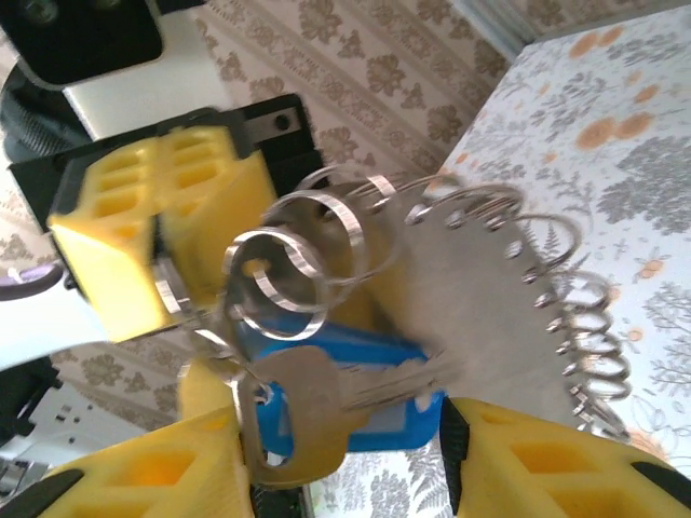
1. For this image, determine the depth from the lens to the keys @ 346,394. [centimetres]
9.0 cm
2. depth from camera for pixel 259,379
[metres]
0.081 m
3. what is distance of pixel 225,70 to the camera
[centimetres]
65.1 cm
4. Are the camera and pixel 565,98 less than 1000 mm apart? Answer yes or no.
Yes
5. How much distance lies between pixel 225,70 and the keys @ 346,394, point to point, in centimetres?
67.4 cm
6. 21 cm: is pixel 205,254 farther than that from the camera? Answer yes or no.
No
